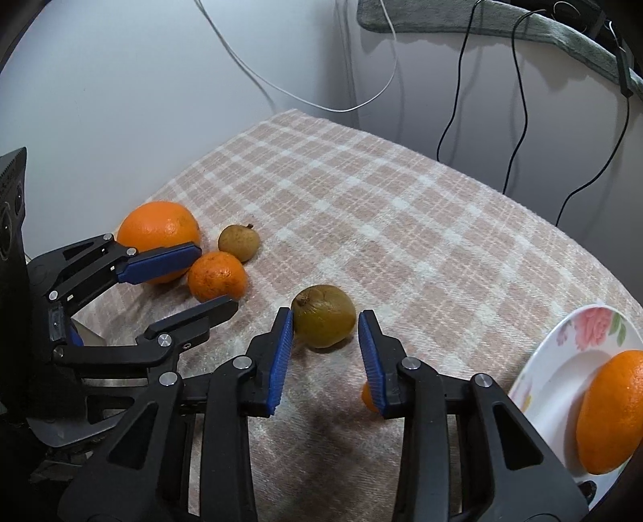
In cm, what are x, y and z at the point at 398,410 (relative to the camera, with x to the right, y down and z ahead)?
(2.4, 5.0, 6.5)

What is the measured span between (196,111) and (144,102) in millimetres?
77

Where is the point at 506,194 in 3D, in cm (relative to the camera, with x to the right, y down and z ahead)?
(31.1, -10.0, 32.8)

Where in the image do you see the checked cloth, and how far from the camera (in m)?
[402, 209], 0.180 m

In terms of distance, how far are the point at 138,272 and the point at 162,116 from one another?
23.0 centimetres

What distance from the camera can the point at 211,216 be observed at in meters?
0.212

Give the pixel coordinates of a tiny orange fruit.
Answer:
[367,398]

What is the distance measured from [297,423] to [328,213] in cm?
14.6

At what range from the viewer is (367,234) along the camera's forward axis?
170 mm

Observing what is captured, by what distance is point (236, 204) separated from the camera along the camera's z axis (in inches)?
8.48

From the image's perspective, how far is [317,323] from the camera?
11.2 centimetres

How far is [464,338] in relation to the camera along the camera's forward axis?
0.386 ft

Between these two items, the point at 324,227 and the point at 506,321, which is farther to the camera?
the point at 324,227

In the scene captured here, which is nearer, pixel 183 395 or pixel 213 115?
pixel 183 395

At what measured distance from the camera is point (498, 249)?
0.478 feet

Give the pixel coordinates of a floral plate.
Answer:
(562,360)

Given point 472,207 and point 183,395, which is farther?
point 472,207

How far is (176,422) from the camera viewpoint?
50 mm

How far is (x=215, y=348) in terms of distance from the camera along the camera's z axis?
136mm

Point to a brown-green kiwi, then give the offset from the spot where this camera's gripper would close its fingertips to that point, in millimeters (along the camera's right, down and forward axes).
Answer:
[323, 315], offset (-1, -8, -17)

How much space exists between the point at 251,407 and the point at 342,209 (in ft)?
0.504
